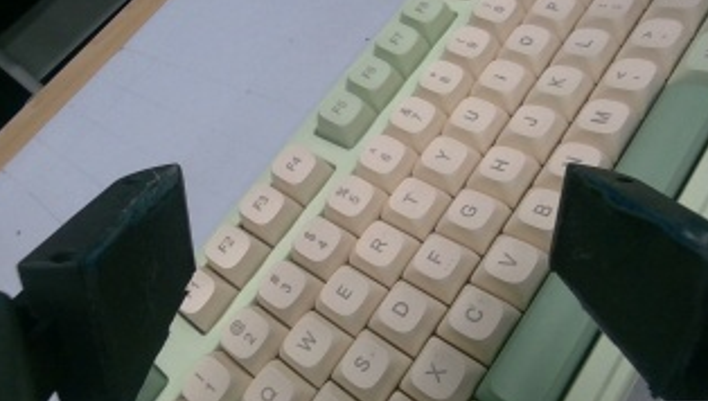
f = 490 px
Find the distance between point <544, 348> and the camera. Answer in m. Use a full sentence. Point <544, 348> lies at roughly 0.125 metres from the camera.
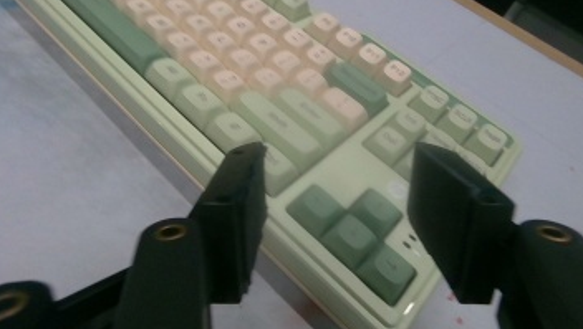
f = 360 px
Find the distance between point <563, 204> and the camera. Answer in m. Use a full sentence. Point <563, 204> lies at roughly 0.229 metres from the camera.
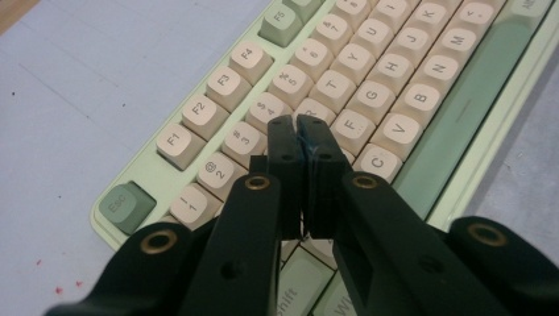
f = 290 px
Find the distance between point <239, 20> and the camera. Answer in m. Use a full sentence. Point <239, 20> lies at roughly 0.212 metres from the camera.
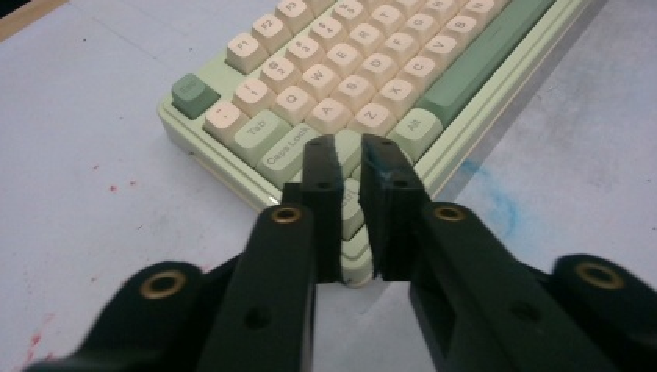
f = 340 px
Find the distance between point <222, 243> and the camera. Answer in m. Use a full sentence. Point <222, 243> lies at roughly 0.168 metres from the camera.
